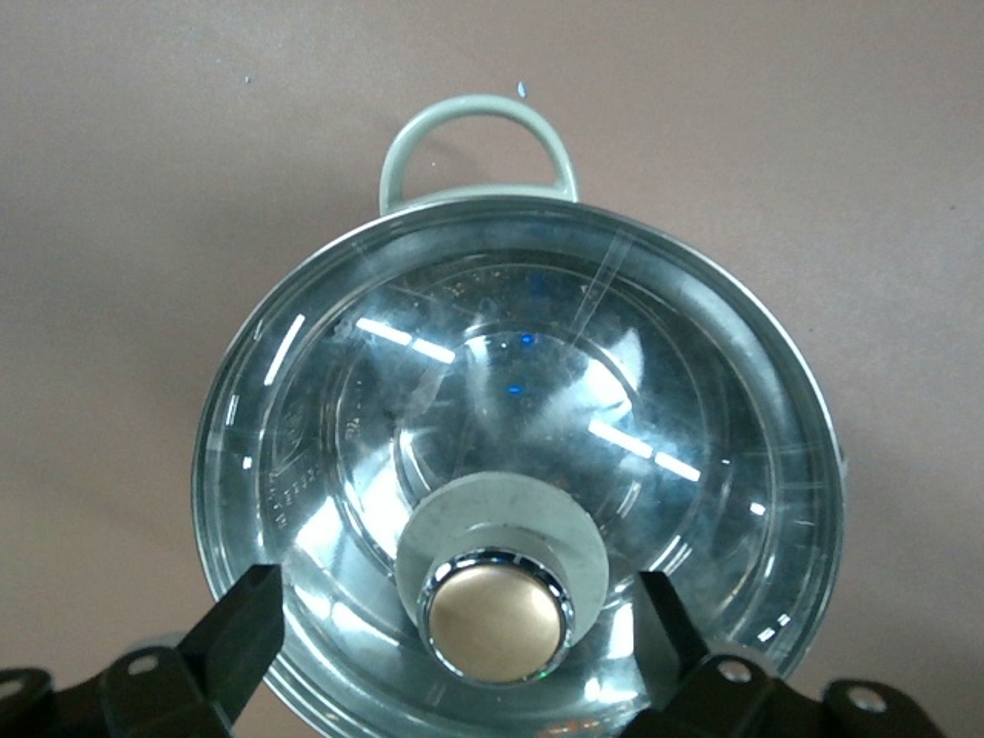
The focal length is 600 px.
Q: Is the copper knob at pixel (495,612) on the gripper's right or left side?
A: To reach the copper knob at pixel (495,612), the hand has to go right.
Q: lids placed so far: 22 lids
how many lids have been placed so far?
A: 22 lids
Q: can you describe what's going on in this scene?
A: a pot with a clear glass lid sits on a plain brownish surface, seen from above. the lid has a round gold-coloured knob, and a pale green loop handle sticks out from the pot's far side. two black gripper jaws reach in from the bottom of the view, and bright lights reflect off the glass.
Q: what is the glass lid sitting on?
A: a pot
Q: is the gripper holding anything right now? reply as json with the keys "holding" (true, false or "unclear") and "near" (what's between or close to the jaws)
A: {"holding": false, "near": "lid knob"}
